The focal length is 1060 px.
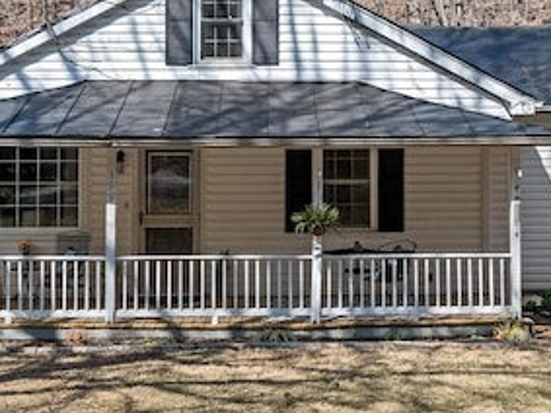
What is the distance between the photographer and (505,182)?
53.3 ft

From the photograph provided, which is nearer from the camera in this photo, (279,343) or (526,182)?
(279,343)

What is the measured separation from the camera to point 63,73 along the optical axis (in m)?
15.5

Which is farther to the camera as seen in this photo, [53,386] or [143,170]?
[143,170]

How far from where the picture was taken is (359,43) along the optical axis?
15.7 m

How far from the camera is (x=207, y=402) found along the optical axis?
1092 centimetres

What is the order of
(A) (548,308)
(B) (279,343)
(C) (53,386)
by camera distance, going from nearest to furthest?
(C) (53,386) < (B) (279,343) < (A) (548,308)

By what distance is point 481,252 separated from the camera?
16.1 metres

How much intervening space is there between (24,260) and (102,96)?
2.60 metres

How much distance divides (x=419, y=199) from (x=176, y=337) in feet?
14.9

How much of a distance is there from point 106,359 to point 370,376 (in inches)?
133

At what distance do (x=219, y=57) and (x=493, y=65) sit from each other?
18.3ft

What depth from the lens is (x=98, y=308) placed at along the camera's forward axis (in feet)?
47.3

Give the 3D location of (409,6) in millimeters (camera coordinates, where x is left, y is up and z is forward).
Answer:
(-4514, 6689, 34978)

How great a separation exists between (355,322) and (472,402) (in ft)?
11.8

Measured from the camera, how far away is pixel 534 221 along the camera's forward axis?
1759 cm

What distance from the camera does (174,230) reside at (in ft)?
53.5

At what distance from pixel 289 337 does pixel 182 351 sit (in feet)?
4.75

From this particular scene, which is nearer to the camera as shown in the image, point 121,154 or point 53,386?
point 53,386

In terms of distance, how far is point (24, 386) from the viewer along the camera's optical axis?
38.7ft

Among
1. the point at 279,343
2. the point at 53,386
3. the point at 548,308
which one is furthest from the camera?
the point at 548,308

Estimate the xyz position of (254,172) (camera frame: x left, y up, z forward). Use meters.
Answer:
(0.33, 0.52, 16.13)

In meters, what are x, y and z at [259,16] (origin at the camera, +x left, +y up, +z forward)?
(0.23, 2.82, 15.54)
